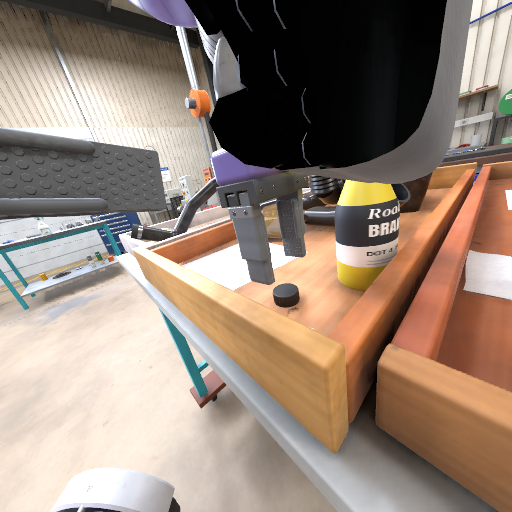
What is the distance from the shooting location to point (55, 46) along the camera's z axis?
159.63 inches

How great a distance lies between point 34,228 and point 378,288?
6.398 m

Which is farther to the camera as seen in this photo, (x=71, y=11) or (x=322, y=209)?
(x=71, y=11)

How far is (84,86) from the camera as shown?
14.772 ft

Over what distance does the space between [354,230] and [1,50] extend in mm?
7126

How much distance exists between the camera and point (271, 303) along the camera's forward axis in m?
0.263

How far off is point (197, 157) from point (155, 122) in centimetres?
139.1

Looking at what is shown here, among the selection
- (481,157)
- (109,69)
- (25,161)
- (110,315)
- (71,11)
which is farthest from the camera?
(109,69)

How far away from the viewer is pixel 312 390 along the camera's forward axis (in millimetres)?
110

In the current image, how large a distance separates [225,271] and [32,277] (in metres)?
6.108

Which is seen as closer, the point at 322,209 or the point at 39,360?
the point at 322,209

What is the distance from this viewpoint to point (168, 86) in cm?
559.3

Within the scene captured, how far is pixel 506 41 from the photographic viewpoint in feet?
7.383

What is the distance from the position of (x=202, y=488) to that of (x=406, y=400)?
1.048m

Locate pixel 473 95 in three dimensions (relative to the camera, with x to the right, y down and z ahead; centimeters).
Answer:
(275.3, -203.2, 250.0)

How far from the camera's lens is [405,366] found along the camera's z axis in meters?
0.105

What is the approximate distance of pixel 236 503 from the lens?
0.685 m

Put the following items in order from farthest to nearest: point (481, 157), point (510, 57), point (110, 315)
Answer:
1. point (510, 57)
2. point (110, 315)
3. point (481, 157)

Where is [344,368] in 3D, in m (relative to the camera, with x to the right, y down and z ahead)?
(0.048, 0.061, 0.107)

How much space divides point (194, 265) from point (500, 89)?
4.197 meters

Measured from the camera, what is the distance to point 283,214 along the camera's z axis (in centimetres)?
24.7

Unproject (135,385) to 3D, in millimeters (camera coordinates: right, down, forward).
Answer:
(-738, 793, 1210)

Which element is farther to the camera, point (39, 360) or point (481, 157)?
point (39, 360)
